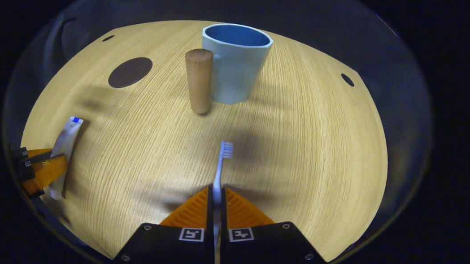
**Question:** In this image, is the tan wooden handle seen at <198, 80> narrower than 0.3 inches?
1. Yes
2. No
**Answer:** 2

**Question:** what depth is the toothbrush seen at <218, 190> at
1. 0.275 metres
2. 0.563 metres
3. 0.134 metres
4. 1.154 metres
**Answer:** 3

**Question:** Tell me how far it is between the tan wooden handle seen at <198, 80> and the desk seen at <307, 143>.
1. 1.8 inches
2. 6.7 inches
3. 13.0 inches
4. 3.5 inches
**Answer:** 2

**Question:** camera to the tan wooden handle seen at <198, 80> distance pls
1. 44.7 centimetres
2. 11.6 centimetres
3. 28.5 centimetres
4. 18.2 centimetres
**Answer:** 2

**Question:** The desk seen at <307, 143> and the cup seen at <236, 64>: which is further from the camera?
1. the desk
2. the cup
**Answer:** 1

